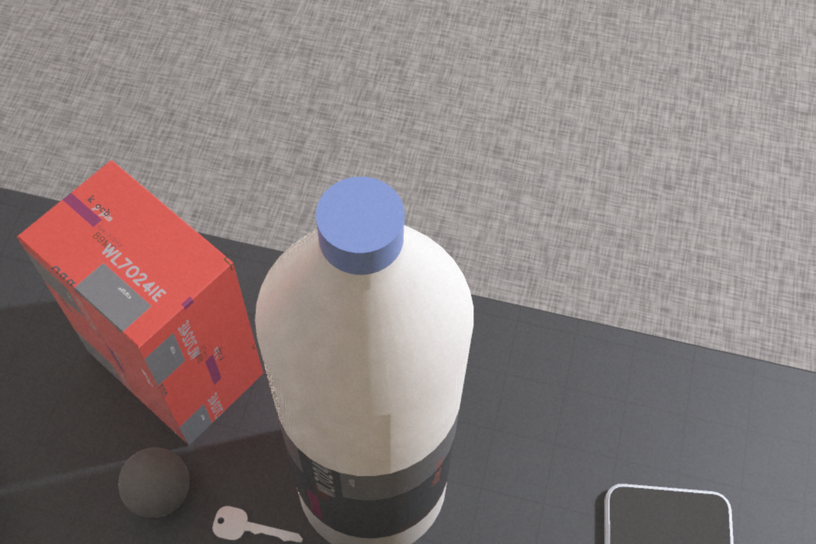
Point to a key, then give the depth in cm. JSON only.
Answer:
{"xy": [241, 525], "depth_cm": 62.1}

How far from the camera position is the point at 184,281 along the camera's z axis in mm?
532

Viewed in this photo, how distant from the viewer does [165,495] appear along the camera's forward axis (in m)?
0.598

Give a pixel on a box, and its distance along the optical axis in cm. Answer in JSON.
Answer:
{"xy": [148, 298], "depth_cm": 52.7}

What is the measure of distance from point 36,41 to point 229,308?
1.581 meters

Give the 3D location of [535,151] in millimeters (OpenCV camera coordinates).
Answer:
(224, -210, 1873)

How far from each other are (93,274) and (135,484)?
0.438 ft

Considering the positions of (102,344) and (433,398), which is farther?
(102,344)

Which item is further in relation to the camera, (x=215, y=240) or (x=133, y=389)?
(x=215, y=240)

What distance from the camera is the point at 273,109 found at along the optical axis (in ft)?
6.254

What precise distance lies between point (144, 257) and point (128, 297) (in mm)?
23

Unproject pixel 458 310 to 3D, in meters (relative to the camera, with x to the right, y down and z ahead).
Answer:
(0.020, 0.015, 0.419)

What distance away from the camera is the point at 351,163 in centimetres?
185.6

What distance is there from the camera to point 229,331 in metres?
0.586

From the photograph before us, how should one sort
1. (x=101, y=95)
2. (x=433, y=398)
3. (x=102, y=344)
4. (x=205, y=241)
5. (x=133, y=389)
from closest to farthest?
1. (x=433, y=398)
2. (x=205, y=241)
3. (x=102, y=344)
4. (x=133, y=389)
5. (x=101, y=95)

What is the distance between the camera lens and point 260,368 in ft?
2.161

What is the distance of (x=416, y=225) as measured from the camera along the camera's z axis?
1.800 m

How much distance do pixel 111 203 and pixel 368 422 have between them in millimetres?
213

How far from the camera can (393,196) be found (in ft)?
1.200
